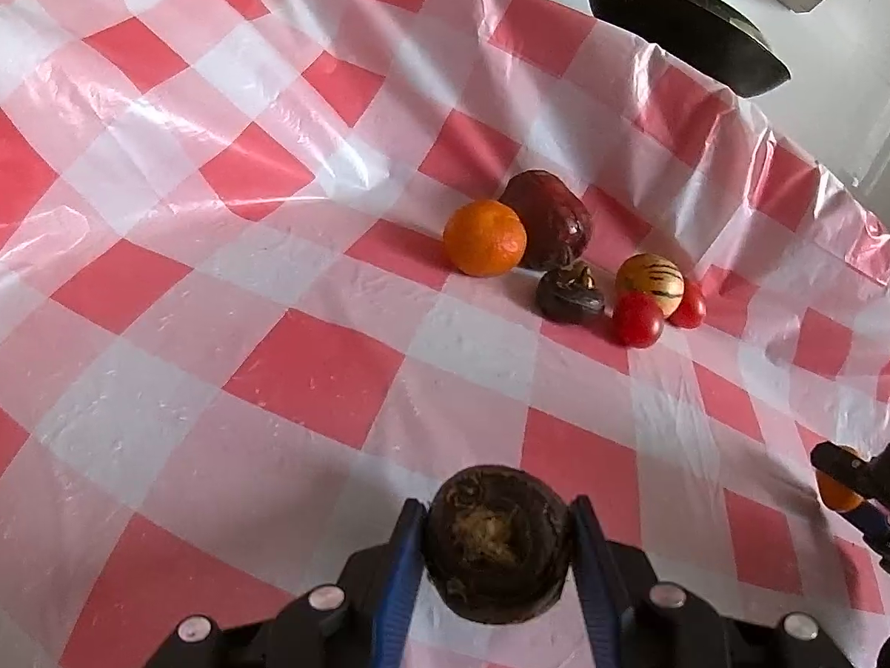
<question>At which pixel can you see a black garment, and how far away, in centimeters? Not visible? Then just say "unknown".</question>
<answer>unknown</answer>
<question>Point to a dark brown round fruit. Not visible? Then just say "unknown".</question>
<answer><497, 552></answer>
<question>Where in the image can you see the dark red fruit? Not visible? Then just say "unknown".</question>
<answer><549, 219></answer>
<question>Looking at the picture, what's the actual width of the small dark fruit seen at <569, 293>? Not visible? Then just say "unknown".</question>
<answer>3.7 centimeters.</answer>
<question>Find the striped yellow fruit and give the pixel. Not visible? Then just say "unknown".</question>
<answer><649, 275></answer>
